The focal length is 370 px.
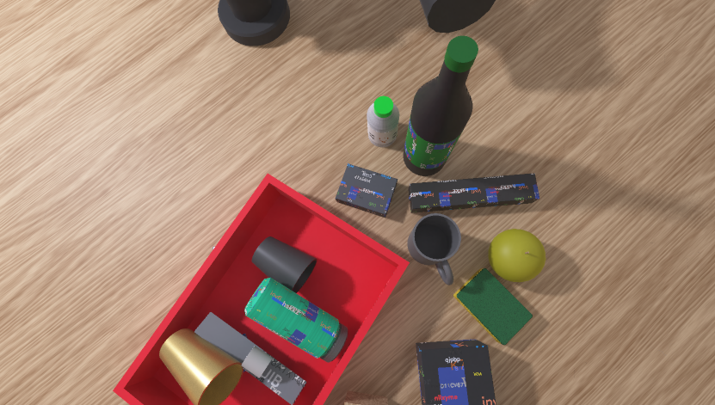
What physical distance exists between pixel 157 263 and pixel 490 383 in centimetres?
56.1

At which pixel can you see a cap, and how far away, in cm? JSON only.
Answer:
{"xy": [256, 361], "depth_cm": 51.7}

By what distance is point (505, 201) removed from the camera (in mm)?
599

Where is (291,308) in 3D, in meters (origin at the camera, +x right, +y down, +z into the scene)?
(-0.091, 0.146, 0.510)

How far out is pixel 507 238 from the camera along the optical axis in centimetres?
55.5

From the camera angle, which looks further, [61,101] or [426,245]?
[61,101]

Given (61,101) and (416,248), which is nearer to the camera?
(416,248)

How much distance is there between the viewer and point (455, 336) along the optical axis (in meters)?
0.59

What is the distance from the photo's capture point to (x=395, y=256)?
0.55m

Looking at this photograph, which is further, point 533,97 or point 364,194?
point 533,97

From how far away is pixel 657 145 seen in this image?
2.099ft

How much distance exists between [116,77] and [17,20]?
273mm

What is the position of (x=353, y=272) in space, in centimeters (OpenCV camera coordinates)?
(-0.7, 11.6, 61.5)

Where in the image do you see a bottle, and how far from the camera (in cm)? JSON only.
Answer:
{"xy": [440, 111], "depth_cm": 44.2}

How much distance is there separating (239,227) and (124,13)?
55.0cm

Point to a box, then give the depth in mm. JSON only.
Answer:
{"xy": [366, 190], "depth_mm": 619}

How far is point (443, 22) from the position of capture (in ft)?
1.81

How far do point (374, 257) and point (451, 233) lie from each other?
132 mm

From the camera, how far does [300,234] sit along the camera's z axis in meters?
0.63

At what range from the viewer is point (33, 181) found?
2.251 ft
